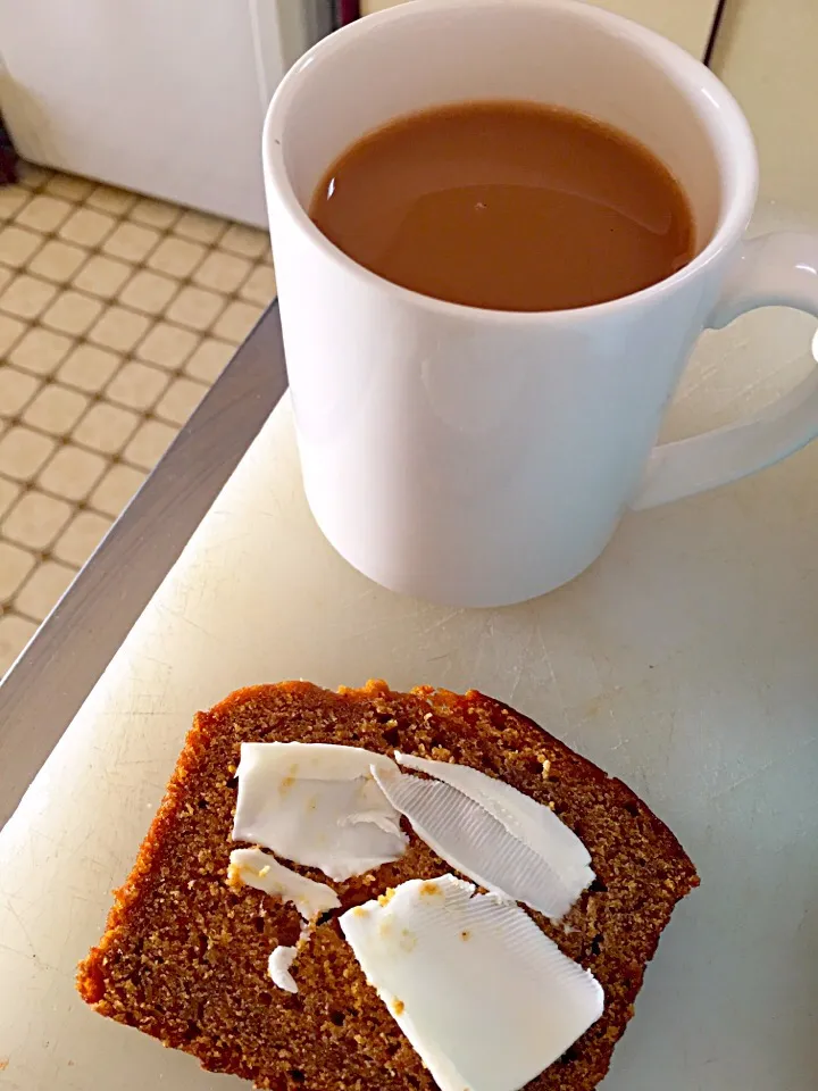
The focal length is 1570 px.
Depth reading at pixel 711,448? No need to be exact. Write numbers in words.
Thirty-two centimetres

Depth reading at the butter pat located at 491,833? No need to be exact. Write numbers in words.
Twenty-nine centimetres

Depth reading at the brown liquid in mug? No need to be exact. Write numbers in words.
Twenty-nine centimetres

